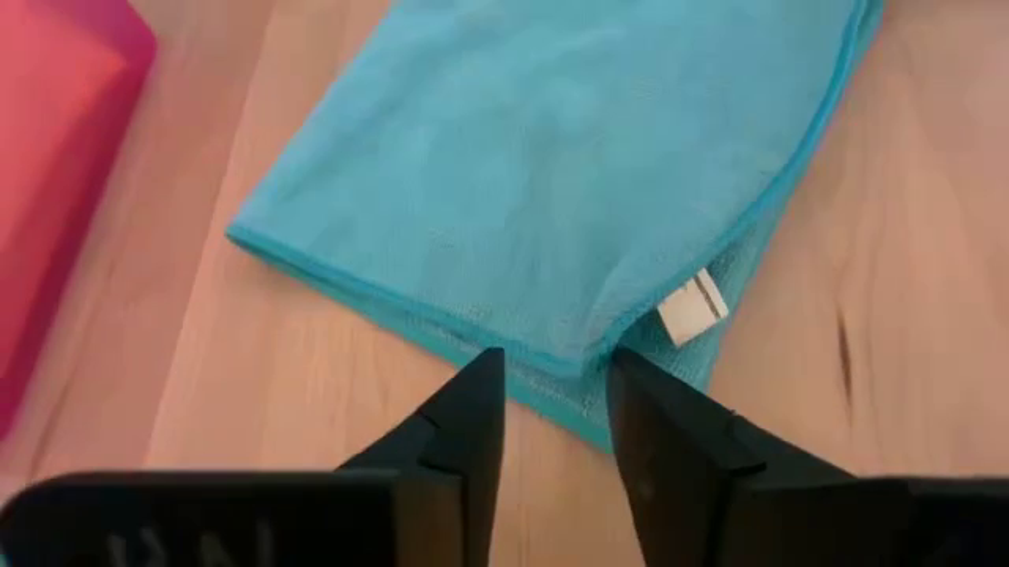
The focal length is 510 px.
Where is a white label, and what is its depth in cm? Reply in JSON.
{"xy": [691, 309], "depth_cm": 15.2}
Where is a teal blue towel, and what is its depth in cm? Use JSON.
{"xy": [547, 151], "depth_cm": 19.4}
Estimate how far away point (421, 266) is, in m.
0.189
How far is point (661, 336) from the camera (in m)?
0.156
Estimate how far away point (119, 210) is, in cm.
23.6
